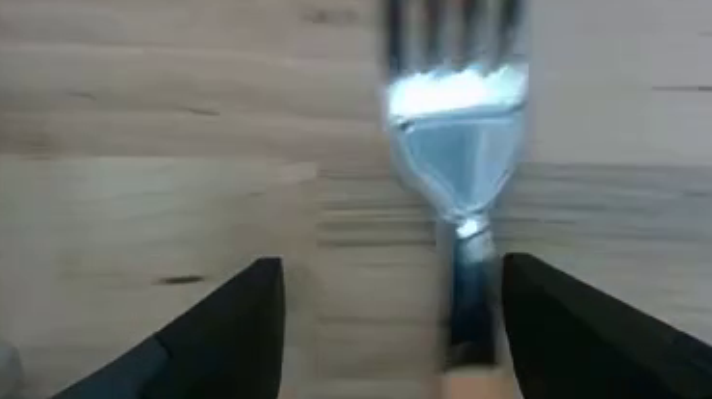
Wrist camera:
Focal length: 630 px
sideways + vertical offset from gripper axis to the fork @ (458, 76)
0.011 m to the right, 0.035 m up
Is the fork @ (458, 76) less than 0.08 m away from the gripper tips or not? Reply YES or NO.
YES
